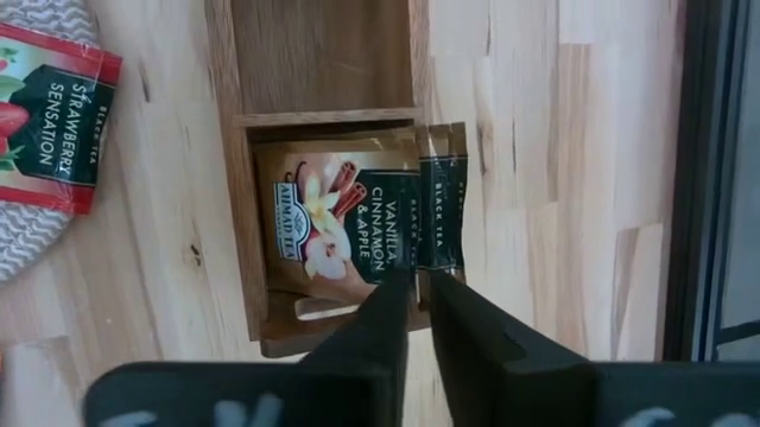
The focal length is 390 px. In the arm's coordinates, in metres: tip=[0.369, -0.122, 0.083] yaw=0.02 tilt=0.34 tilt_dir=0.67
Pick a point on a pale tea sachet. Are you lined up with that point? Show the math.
Pale tea sachet: at (339, 225)
Where the gripper would land: (385, 251)
Error right in the image ~ -0.016 m
Error up in the image ~ 0.008 m
Image right, in the arm's axes = (cos(yaw), sin(yaw)) = (cos(0.02), sin(0.02)) = (1.000, 0.020)
Image up, in the arm's axes = (-sin(yaw), cos(yaw)) = (-0.020, 1.000)
Move = error right * image right + error up * image up = -0.016 * (1.000, 0.020) + 0.008 * (-0.020, 1.000) = (-0.016, 0.008) m
New position = tip + move = (0.369, -0.122) + (-0.016, 0.008) = (0.353, -0.114) m
Distance to move = sqrt((-0.016)**2 + 0.008**2) = 0.018 m
Lined up (within 0.02 m)? 0.018 < 0.02, so yes
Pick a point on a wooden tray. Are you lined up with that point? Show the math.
Wooden tray: at (244, 202)
Where the gripper would land: (385, 251)
Error right in the image ~ -0.050 m
Error up in the image ~ 0.018 m
Image right, in the arm's axes = (cos(yaw), sin(yaw)) = (cos(0.02), sin(0.02)) = (1.000, 0.020)
Image up, in the arm's axes = (-sin(yaw), cos(yaw)) = (-0.020, 1.000)
Move = error right * image right + error up * image up = -0.050 * (1.000, 0.020) + 0.018 * (-0.020, 1.000) = (-0.050, 0.017) m
New position = tip + move = (0.369, -0.122) + (-0.050, 0.017) = (0.319, -0.105) m
Distance to move = sqrt((-0.050)**2 + 0.017**2) = 0.053 m
Lined up (within 0.02 m)? 0.053 >= 0.02, so no
